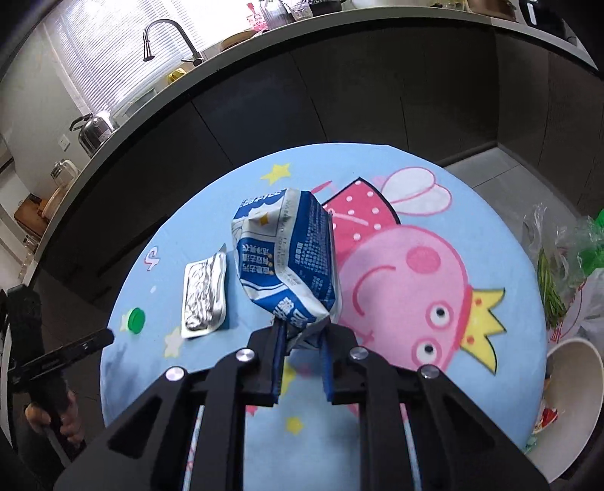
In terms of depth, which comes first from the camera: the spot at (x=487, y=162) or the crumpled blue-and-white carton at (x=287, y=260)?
the crumpled blue-and-white carton at (x=287, y=260)
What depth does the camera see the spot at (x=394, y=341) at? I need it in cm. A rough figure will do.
14 cm
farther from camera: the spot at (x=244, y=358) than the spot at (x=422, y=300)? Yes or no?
no
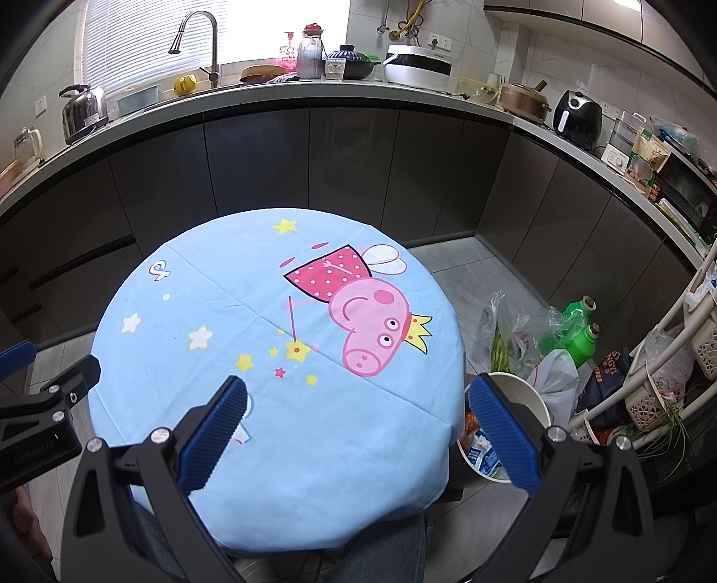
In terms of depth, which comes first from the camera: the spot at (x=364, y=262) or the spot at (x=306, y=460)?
the spot at (x=306, y=460)
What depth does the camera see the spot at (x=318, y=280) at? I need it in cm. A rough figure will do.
40 cm
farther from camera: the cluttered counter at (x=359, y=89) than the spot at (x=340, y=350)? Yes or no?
yes
